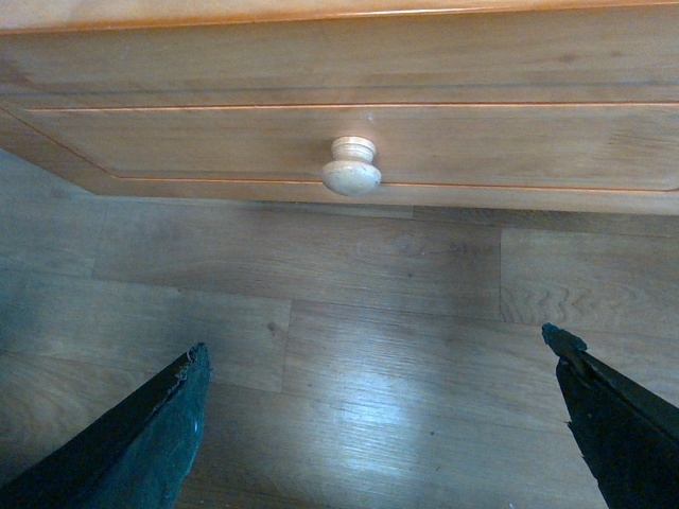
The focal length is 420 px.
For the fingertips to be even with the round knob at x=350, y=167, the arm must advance 8.3 centimeters.
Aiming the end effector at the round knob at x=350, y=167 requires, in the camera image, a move up.
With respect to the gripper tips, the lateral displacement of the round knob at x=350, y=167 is 0.4 centimeters left.
